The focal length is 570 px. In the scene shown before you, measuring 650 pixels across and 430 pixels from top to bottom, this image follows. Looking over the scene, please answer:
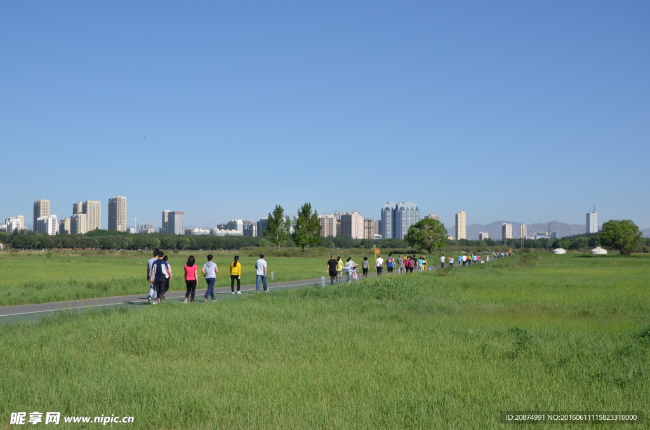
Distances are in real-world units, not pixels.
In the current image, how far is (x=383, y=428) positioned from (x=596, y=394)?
3.43 meters

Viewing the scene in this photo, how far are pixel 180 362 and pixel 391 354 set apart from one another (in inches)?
152

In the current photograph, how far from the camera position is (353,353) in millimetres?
10914

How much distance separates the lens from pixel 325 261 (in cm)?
7919

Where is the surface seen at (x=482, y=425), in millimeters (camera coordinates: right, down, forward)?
(1873, 2507, 6801)

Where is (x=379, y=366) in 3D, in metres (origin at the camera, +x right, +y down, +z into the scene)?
(0.93, 2.57, 9.70)

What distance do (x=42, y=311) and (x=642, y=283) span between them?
92.7 ft

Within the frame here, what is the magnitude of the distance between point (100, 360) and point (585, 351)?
9056mm

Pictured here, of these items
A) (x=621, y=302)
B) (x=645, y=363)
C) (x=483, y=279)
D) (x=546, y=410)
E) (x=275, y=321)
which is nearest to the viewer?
(x=546, y=410)

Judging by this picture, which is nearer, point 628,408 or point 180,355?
point 628,408

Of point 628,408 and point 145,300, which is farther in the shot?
point 145,300

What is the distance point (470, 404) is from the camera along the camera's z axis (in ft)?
25.0

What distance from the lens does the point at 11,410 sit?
23.6 feet

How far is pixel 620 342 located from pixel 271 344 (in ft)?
24.6

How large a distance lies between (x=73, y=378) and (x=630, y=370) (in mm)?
8913

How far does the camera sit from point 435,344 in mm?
11828

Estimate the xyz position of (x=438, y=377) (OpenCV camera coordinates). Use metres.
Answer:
(1.78, 2.54, 8.97)

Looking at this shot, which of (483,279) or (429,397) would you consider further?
(483,279)

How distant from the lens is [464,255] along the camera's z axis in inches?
2864

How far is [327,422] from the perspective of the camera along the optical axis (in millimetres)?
6820

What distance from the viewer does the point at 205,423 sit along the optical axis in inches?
270

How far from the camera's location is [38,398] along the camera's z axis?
7.60 m

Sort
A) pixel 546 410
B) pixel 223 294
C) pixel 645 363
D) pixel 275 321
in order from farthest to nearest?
pixel 223 294, pixel 275 321, pixel 645 363, pixel 546 410
